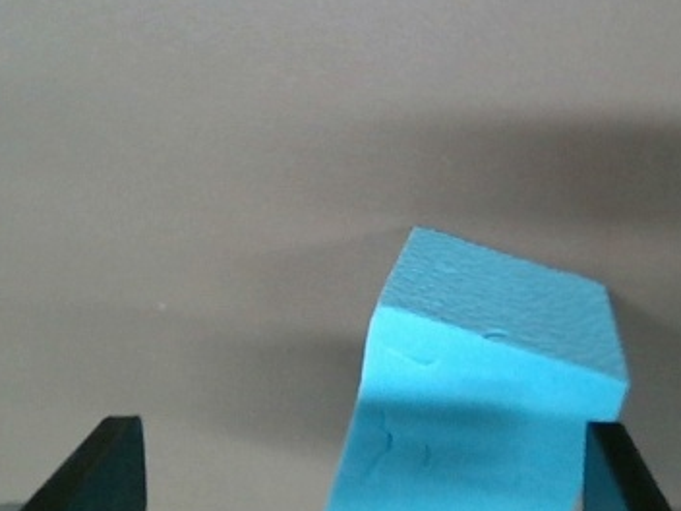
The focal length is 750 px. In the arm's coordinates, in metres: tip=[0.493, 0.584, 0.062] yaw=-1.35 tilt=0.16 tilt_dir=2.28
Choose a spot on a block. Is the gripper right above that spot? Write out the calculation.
Block: at (496, 360)
Where the gripper would land: (384, 403)
Gap right in the picture ~ 0.026 m
Gap up in the picture ~ 0.012 m
Picture right, in the arm's axes = (cos(yaw), sin(yaw)) = (cos(-1.35), sin(-1.35)) = (0.219, -0.976)
Picture up, in the arm's axes = (-sin(yaw), cos(yaw)) = (0.976, 0.219)
Move = gap right * picture right + gap up * picture up = 0.026 * (0.219, -0.976) + 0.012 * (0.976, 0.219) = (0.017, -0.023) m
New position = tip + move = (0.493, 0.584) + (0.017, -0.023) = (0.510, 0.561) m
Distance to move = sqrt(0.017**2 + (-0.023)**2) = 0.029 m
Lined up (within 0.02 m)? 0.029 >= 0.02, so no
